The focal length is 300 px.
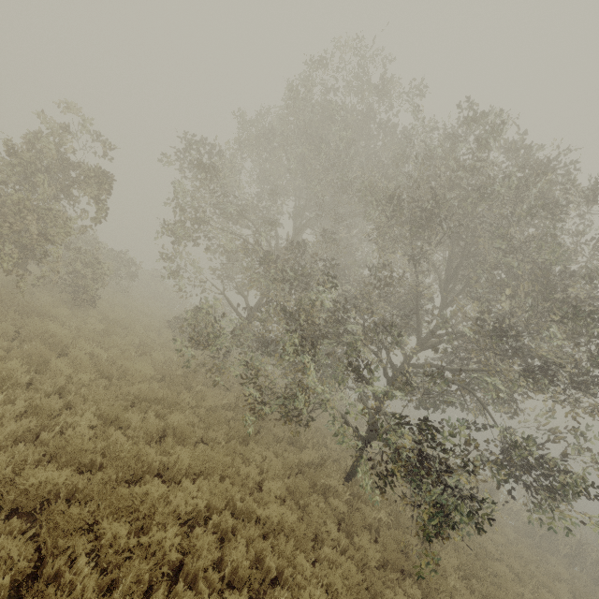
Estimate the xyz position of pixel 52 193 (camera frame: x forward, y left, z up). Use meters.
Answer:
(9.43, 7.76, 3.34)

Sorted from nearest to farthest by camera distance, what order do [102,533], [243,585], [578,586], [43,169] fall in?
1. [102,533]
2. [243,585]
3. [43,169]
4. [578,586]

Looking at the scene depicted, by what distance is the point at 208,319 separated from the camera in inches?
457

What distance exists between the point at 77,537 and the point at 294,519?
4286mm

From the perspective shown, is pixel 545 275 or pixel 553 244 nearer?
pixel 553 244

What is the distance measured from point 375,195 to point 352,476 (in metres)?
9.31

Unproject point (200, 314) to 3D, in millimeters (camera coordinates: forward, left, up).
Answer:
(11641, 3838, -600)

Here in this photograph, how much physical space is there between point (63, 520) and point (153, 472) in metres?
2.31

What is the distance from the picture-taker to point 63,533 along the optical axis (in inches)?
152

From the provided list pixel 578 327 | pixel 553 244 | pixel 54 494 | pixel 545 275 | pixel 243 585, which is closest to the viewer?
pixel 54 494

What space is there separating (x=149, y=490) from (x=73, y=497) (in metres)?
1.11

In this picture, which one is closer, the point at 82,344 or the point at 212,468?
the point at 212,468

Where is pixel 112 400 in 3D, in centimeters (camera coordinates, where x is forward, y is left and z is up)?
(797, 497, -268)

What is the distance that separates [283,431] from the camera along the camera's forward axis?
11430mm

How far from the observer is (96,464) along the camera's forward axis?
18.0 ft

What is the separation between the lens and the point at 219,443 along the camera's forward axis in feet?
29.1

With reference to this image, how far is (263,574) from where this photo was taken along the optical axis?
5305mm

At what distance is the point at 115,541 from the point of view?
410 centimetres

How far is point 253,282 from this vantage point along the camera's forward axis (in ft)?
36.2

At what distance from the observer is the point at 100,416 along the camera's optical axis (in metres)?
6.95

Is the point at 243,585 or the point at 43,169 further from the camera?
the point at 43,169

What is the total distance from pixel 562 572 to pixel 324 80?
22.2m
